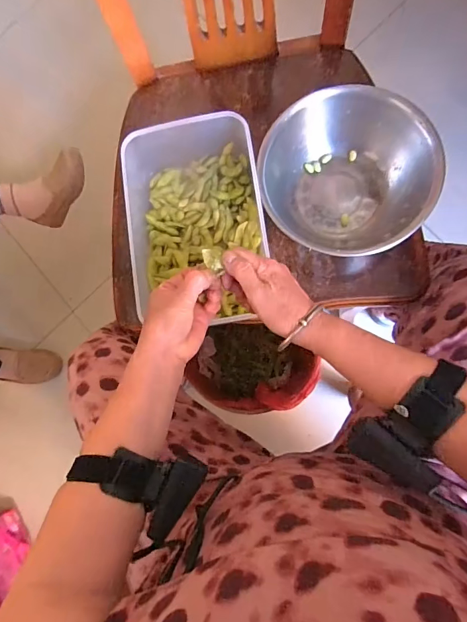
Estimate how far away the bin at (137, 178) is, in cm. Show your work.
Endpoints: (121, 145), (146, 310)
True span ~ 22.2 cm
Span in the image = sqrt((146 - 121)**2 + (310 - 145)**2) = 167 px
Focal length ~ 380 px
Depth = focal length * true span / span in the image = 380 * 22.2 / 167 = 50.5 cm
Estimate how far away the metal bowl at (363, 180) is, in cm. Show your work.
Endpoints: (257, 170), (445, 170)
True span ~ 24.5 cm
Span in the image = 445 - 257 = 188 px
Depth = focal length * true span / span in the image = 380 * 24.5 / 188 = 49.5 cm
